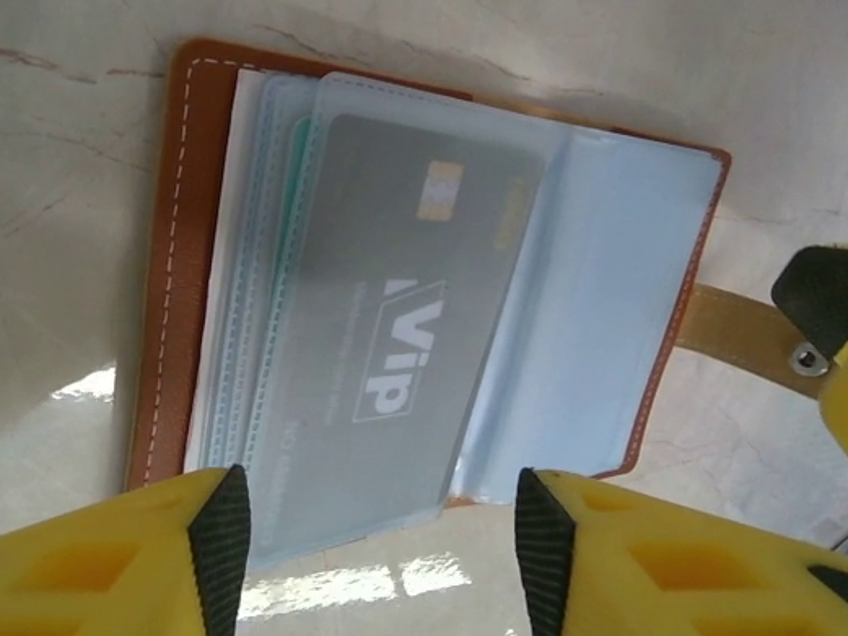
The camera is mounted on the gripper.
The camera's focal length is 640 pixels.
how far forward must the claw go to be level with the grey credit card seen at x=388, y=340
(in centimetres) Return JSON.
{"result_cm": 3.7}

